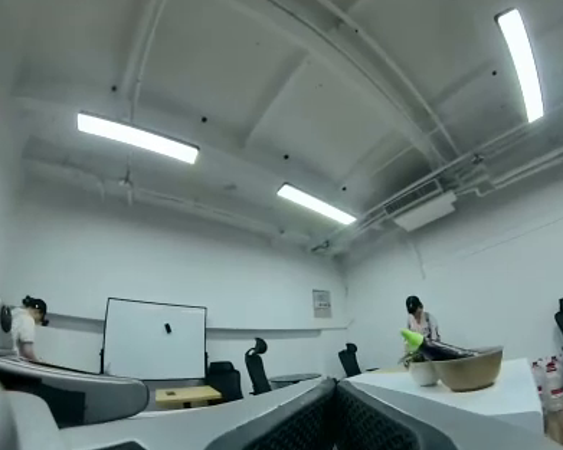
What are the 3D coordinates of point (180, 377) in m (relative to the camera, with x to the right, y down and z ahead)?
(-1.339, 1.741, 2.241)

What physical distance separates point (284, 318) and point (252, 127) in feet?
9.371

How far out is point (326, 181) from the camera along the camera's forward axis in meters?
3.443

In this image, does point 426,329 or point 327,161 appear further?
point 327,161

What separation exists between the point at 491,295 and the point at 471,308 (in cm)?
34.8

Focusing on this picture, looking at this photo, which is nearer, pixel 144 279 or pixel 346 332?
pixel 144 279

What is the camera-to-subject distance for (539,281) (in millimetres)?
1436

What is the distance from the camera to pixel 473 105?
202.0cm

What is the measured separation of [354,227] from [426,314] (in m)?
2.023

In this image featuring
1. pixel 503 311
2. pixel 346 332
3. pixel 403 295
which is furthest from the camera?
pixel 346 332

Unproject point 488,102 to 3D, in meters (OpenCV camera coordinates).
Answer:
(2.425, -1.768, 1.907)

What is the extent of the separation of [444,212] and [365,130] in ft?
5.724

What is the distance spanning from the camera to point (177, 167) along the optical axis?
3.004 meters

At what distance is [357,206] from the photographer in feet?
12.575

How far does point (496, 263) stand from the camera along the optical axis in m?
2.018

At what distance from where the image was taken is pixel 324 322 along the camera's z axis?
3.791m

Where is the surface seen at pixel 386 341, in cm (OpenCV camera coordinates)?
(178.4, 201.5, 311.5)

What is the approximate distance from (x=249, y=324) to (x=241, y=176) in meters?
2.150

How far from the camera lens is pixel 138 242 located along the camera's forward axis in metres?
2.934

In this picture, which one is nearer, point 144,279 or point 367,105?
point 367,105

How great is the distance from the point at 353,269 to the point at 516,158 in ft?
11.672

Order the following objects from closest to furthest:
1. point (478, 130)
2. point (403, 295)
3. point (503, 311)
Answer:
point (503, 311) → point (478, 130) → point (403, 295)

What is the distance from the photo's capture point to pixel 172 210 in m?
3.383
